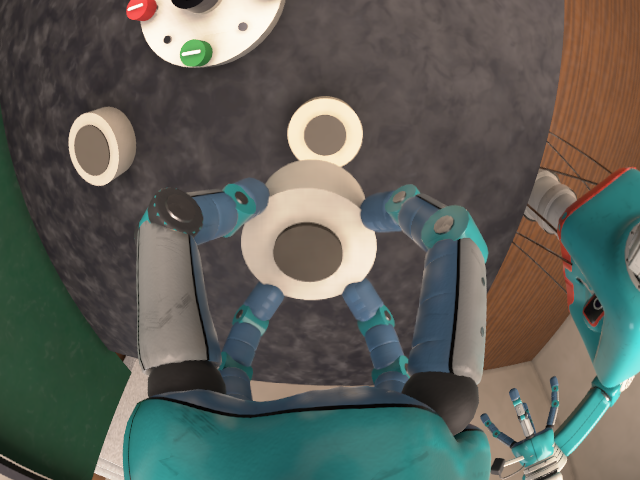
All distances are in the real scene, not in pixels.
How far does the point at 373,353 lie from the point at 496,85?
0.425 m

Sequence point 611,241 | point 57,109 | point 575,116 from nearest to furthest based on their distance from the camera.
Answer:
point 611,241 < point 57,109 < point 575,116

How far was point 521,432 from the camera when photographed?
1.580m

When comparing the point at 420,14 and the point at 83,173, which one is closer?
the point at 420,14

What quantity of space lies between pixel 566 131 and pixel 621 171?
108.6 cm

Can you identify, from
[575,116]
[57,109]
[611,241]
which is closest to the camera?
[611,241]

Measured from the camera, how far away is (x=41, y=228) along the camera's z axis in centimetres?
47.5

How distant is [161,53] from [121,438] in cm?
158.6

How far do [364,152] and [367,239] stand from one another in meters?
0.305

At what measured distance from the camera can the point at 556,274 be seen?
4.917ft

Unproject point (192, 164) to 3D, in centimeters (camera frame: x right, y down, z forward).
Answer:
(-20.6, -12.2, 40.0)

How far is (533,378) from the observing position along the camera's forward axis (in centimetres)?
202.9

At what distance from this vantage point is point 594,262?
0.280 meters

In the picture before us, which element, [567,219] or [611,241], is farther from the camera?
[567,219]

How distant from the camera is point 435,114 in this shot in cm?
34.9

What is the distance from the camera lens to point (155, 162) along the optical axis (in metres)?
0.396

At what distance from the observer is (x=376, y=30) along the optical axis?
287 mm

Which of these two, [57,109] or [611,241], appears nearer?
[611,241]

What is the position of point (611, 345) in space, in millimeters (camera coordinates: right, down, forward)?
(487, 176, 245)

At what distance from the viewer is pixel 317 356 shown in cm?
68.6

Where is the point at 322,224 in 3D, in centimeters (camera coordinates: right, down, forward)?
(0.1, -0.6, 11.2)

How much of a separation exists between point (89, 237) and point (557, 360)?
342.1cm

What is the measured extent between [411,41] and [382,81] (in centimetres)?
7.5
